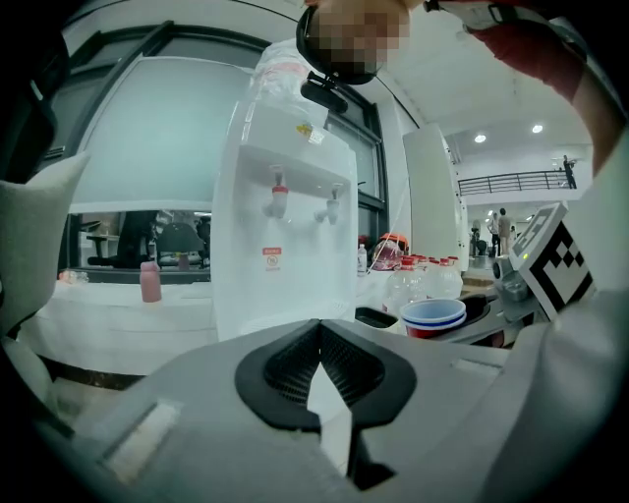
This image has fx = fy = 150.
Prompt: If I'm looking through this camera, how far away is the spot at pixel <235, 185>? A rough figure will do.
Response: 0.20 metres

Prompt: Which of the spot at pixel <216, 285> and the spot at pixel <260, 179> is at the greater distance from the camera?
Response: the spot at pixel <260, 179>

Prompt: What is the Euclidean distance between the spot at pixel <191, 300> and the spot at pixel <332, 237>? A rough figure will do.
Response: 0.56 metres

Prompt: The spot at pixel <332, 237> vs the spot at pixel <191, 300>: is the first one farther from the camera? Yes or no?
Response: no

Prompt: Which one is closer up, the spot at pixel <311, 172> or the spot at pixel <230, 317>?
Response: the spot at pixel <230, 317>

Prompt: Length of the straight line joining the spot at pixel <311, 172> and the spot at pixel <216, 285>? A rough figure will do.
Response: 0.25 metres

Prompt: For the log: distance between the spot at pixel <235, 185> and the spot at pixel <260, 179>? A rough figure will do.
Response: 0.05 metres

